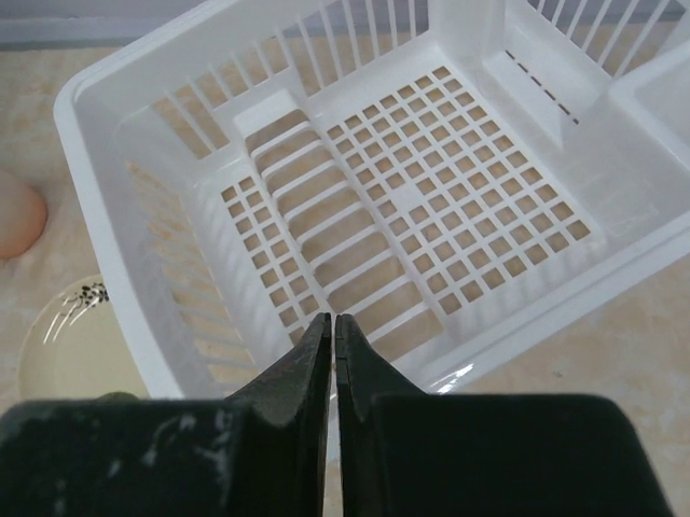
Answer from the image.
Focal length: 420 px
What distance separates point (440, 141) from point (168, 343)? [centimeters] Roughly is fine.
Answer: 28cm.
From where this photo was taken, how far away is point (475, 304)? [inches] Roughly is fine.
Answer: 13in.
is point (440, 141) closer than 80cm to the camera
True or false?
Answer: True.
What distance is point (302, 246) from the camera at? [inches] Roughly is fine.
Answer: 15in.
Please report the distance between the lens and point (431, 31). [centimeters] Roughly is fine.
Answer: 40cm.
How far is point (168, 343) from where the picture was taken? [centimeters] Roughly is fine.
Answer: 23cm.
